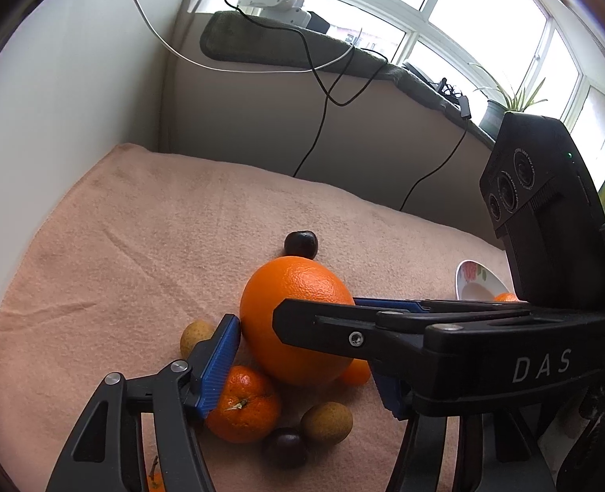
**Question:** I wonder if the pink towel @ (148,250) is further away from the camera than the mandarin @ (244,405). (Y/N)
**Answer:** Y.

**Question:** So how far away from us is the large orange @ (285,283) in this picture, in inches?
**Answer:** Roughly 4.5 in.

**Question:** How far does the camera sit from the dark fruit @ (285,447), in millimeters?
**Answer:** Roughly 85 mm.

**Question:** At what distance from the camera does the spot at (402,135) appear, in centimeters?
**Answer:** Roughly 37.9 cm.

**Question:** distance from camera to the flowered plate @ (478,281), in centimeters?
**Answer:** Roughly 24.8 cm.

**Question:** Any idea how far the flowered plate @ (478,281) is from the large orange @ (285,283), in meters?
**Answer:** Roughly 0.271 m.

